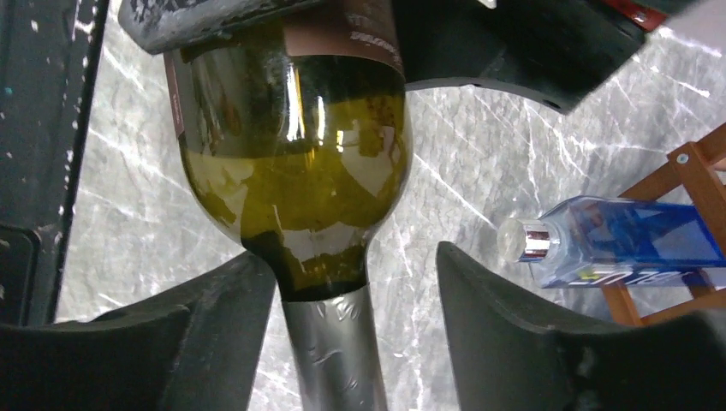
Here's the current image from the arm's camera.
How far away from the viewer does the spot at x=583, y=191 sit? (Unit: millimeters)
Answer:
Estimated at 380 millimeters.
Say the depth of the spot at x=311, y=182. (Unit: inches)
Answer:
3.9 inches or so.
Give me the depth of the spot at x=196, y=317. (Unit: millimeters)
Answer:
Close to 81 millimeters.
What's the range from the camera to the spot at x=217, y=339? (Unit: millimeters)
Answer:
It's roughly 91 millimeters from the lens.
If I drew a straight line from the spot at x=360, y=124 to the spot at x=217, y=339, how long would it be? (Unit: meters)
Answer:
It comes to 0.066 meters.
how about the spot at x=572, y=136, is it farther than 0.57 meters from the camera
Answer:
nope
